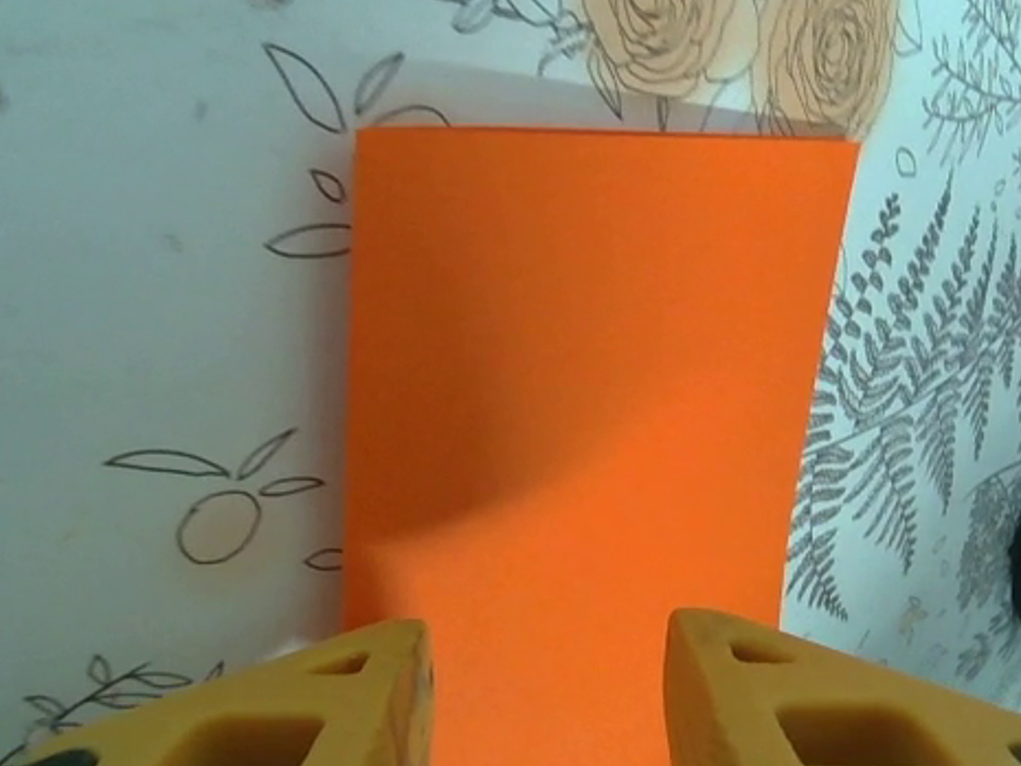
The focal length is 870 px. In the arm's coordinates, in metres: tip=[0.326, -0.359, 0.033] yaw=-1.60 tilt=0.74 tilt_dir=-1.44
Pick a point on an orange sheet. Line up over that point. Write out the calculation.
Orange sheet: at (587, 310)
Where the gripper would land: (454, 587)
Offset right in the image ≈ 0.022 m
Offset up in the image ≈ 0.031 m
Image right, in the arm's axes = (cos(yaw), sin(yaw)) = (cos(-1.60), sin(-1.60)) = (-0.029, -1.000)
Image up, in the arm's axes = (-sin(yaw), cos(yaw)) = (1.000, -0.029)
Move = offset right · image right + offset up · image up = 0.022 · (-0.029, -1.000) + 0.031 · (1.000, -0.029) = (0.030, -0.023) m
Goal = tip + move = (0.326, -0.359) + (0.030, -0.023) = (0.356, -0.382) m
Distance to move = √(0.030² + (-0.023)²) = 0.038 m
Lined up before the move (within 0.02 m)? 0.038 ≥ 0.02, so no
